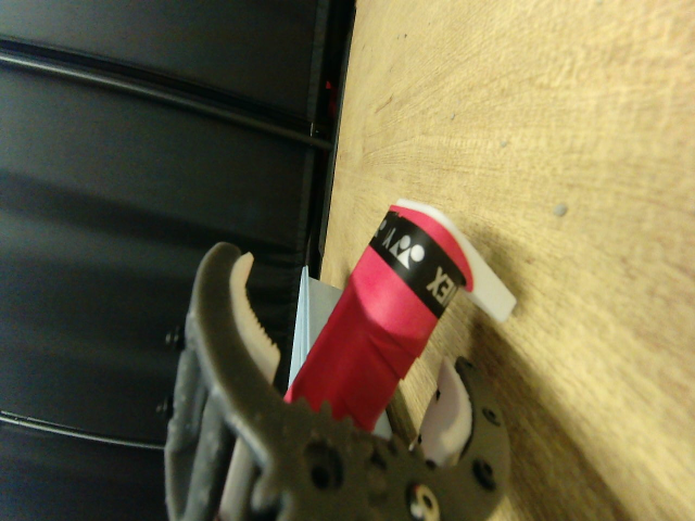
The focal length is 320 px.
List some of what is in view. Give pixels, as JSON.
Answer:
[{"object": "handle", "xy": [369, 326]}]

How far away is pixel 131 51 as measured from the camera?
0.524m

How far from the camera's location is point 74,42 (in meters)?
0.512

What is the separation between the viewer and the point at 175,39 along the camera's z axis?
0.527 m

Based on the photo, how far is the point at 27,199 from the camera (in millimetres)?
550
